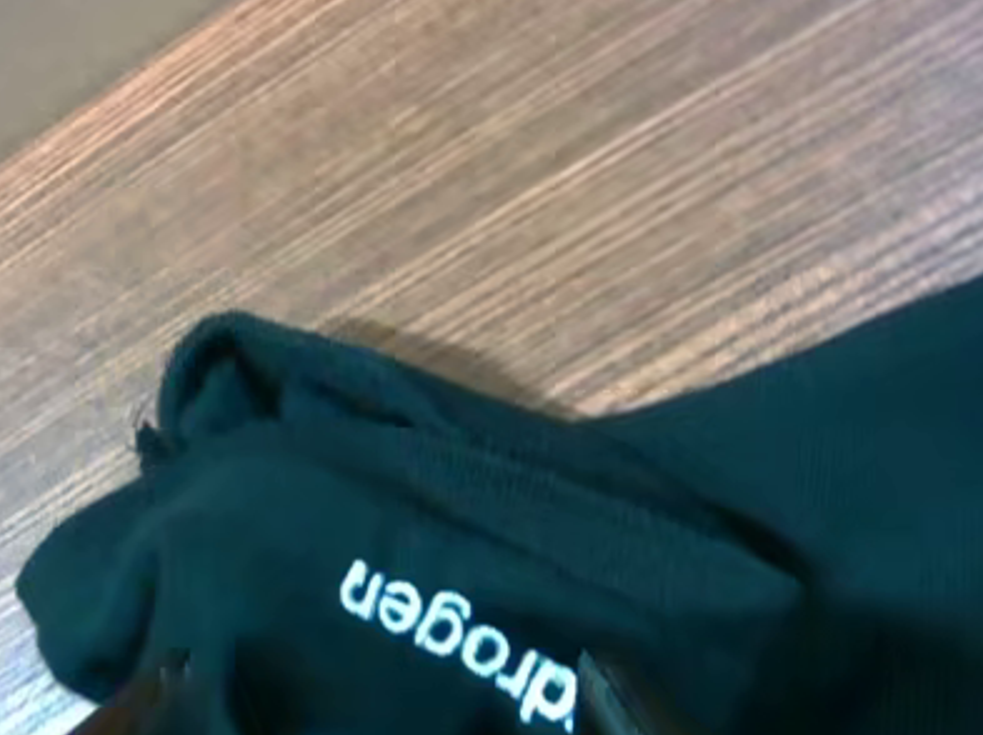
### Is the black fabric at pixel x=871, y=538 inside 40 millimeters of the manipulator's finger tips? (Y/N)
N

